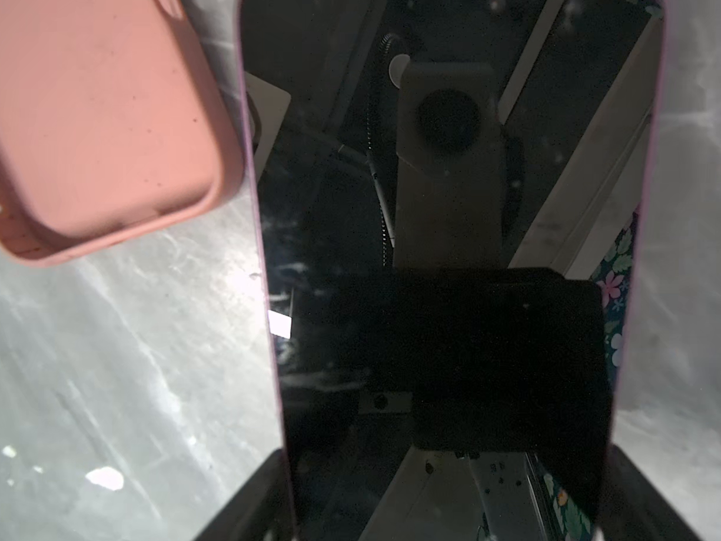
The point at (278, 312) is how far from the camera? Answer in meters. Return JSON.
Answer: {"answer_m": 0.085}
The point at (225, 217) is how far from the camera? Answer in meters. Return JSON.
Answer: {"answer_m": 0.118}
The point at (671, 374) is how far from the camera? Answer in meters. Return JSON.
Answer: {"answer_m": 0.094}
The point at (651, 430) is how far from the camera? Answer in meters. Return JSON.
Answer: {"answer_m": 0.100}
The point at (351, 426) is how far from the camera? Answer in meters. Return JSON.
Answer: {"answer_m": 0.087}
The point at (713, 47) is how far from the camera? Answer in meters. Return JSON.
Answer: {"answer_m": 0.072}
